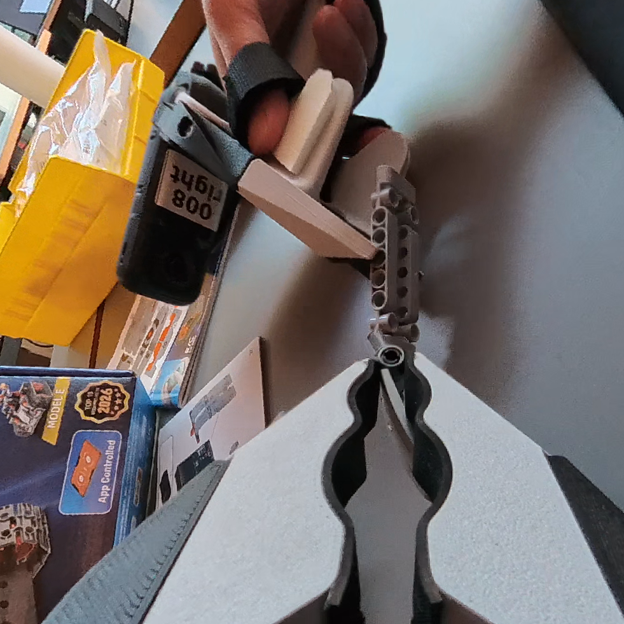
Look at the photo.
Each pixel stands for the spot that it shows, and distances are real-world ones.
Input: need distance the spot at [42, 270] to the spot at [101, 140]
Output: About 6.2 inches.
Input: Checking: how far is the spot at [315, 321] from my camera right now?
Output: 11.1 inches or so.
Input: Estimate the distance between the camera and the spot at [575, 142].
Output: It's roughly 7.5 inches from the lens.
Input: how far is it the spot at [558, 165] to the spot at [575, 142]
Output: My estimate is 0.4 inches.
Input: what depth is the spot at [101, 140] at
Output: It's roughly 20.8 inches from the lens.
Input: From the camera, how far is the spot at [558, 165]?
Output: It's 7.6 inches away.
